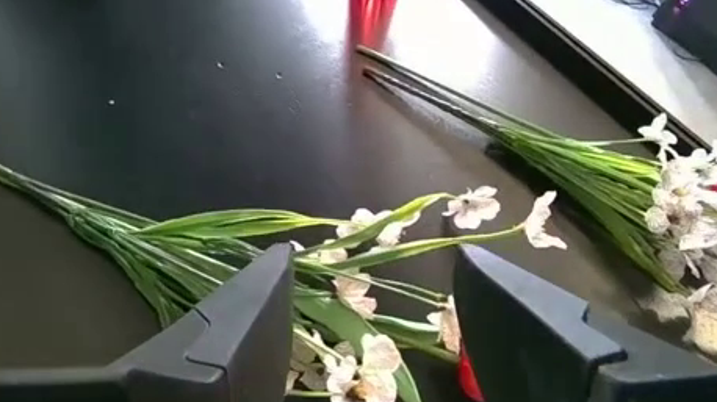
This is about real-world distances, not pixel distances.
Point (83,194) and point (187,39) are 0.162 m apart.
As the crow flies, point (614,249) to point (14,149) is 0.392 m.
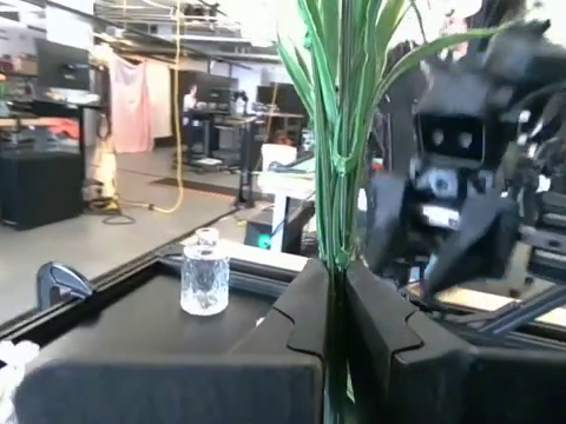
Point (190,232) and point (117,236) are 0.574 m apart.
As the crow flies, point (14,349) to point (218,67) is 4.951 m.
